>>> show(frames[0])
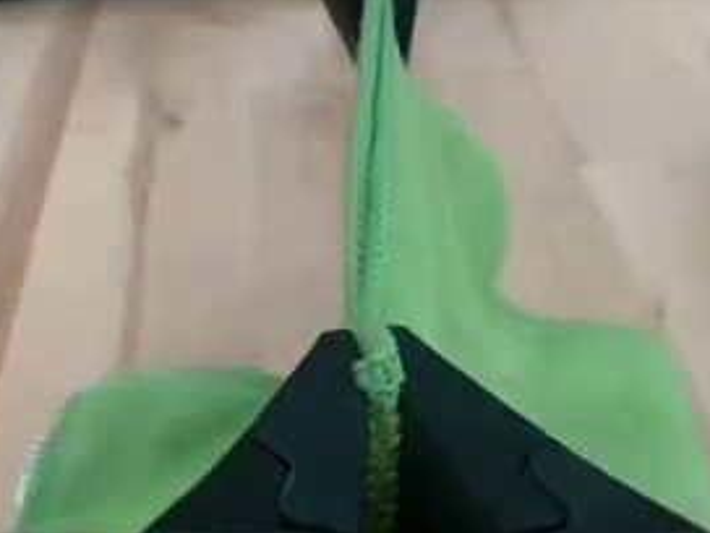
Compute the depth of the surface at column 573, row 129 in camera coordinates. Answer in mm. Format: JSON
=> {"value_mm": 385}
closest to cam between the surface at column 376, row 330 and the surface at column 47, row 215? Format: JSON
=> {"value": "surface at column 376, row 330"}
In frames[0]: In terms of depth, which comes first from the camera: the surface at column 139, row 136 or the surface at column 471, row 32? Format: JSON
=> {"value": "surface at column 139, row 136"}
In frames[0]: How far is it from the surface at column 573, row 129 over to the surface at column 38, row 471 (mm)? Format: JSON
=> {"value_mm": 266}
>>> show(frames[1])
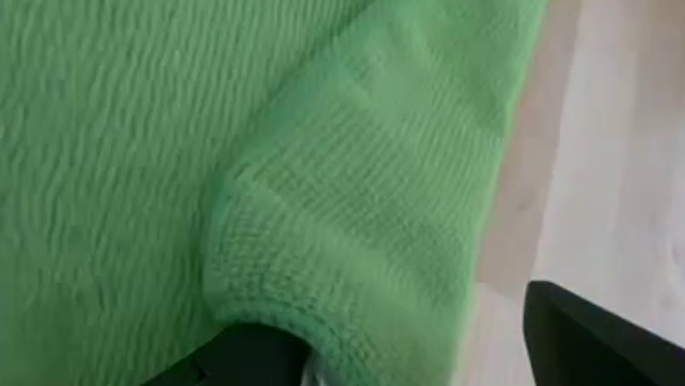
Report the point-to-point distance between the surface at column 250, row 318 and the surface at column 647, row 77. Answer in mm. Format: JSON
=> {"value_mm": 215}
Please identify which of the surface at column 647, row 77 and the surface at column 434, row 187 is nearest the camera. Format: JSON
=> {"value": "surface at column 434, row 187"}
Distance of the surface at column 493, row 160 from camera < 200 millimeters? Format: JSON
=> {"value": true}
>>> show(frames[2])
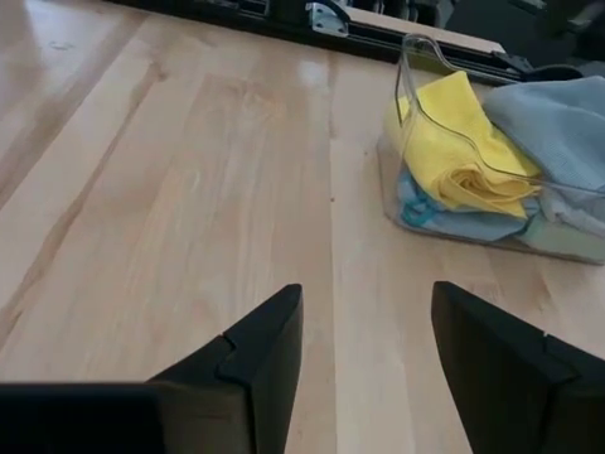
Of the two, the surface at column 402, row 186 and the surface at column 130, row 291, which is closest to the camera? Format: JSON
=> {"value": "surface at column 130, row 291"}
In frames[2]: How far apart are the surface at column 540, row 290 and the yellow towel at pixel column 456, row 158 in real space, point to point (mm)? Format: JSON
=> {"value_mm": 137}
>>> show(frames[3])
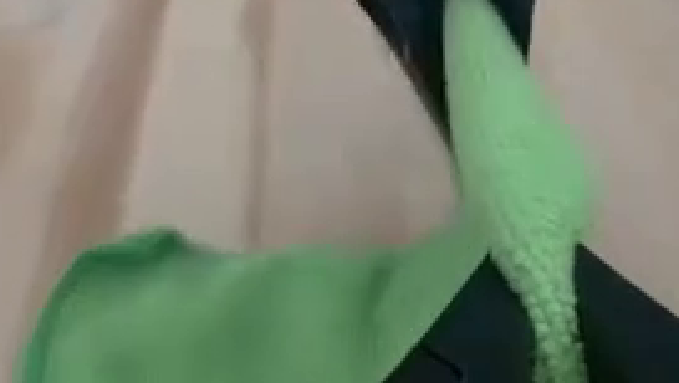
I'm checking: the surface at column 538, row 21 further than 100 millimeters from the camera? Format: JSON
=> {"value": true}
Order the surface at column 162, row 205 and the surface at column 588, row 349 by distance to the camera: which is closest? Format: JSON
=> {"value": "surface at column 588, row 349"}
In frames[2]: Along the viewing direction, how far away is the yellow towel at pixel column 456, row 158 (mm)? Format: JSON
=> {"value_mm": 301}
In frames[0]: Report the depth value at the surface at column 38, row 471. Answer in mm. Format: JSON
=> {"value_mm": 249}
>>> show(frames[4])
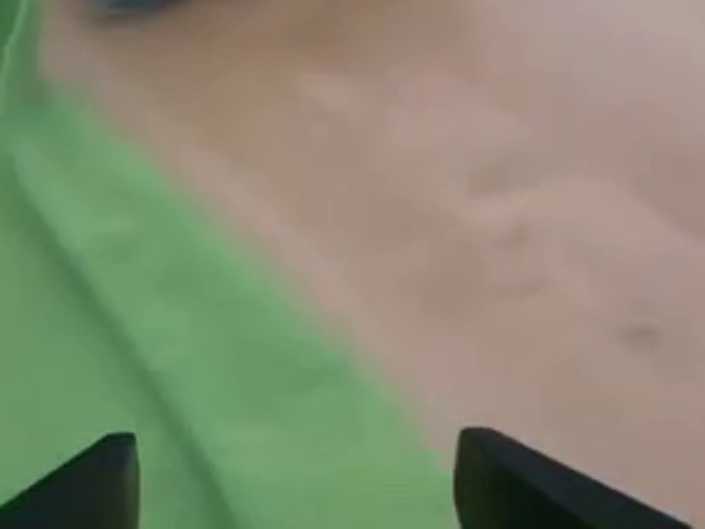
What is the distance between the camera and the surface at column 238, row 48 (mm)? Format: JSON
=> {"value_mm": 343}
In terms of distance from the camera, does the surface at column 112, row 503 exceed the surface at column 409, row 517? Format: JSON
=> {"value": false}
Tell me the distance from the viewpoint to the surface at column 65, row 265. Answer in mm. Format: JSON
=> {"value_mm": 265}
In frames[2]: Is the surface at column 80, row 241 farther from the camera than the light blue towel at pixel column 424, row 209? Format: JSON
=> {"value": false}
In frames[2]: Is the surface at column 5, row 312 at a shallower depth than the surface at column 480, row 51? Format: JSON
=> {"value": true}
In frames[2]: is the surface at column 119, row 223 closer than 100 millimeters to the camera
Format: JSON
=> {"value": false}
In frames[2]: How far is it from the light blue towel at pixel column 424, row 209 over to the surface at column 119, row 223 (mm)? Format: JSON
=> {"value_mm": 239}
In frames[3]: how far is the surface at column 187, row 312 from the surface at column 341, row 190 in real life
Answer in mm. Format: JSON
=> {"value_mm": 68}
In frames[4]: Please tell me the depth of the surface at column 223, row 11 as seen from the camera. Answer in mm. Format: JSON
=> {"value_mm": 363}
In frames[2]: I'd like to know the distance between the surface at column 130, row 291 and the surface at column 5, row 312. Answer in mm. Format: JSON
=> {"value_mm": 66}
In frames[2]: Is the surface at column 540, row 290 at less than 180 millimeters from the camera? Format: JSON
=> {"value": false}
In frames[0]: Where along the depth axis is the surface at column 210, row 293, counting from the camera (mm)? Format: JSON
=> {"value_mm": 311}
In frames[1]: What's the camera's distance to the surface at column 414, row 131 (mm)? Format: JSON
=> {"value_mm": 134}
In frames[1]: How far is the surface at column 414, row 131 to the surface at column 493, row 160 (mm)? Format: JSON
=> {"value_mm": 30}
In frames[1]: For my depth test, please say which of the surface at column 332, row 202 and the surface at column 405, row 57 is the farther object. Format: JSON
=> {"value": "surface at column 405, row 57"}
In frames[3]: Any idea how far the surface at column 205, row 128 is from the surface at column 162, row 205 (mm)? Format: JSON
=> {"value_mm": 41}
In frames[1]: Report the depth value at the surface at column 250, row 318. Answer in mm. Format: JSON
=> {"value_mm": 98}
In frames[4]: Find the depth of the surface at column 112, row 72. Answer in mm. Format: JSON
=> {"value_mm": 337}
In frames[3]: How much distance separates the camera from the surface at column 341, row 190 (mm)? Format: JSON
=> {"value_mm": 280}
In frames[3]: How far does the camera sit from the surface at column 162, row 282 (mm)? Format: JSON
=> {"value_mm": 252}
